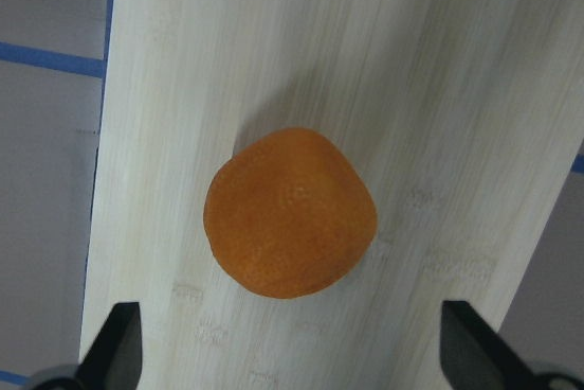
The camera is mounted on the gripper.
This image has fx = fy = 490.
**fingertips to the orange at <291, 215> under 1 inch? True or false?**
false

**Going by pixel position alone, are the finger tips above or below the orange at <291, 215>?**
below

